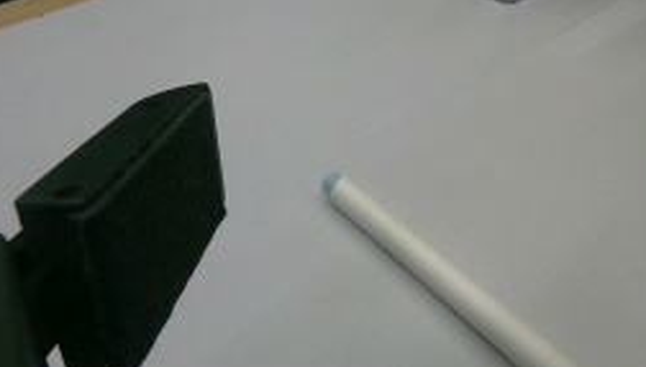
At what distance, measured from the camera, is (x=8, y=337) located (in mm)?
57

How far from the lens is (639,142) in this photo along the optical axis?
0.817 ft

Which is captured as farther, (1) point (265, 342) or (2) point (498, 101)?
(2) point (498, 101)

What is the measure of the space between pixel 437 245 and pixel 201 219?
15.1 cm

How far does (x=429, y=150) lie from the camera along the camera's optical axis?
270mm

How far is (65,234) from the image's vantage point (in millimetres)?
69

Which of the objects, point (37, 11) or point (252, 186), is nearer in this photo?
point (252, 186)

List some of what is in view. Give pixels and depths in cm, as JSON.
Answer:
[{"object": "white marker", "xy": [475, 304], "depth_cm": 19.5}]

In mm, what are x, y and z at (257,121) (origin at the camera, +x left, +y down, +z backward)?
(34, -34, -308)

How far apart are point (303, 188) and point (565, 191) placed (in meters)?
0.119

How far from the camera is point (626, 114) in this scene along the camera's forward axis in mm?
264

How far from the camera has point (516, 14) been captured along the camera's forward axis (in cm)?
35.1

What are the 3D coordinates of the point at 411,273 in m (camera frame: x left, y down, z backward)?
(-0.035, 0.035, -0.220)

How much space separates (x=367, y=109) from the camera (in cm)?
30.1

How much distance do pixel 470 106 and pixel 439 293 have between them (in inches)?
4.76

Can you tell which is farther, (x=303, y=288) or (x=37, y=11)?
(x=37, y=11)

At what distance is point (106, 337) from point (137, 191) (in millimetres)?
18

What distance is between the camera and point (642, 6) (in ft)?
1.099
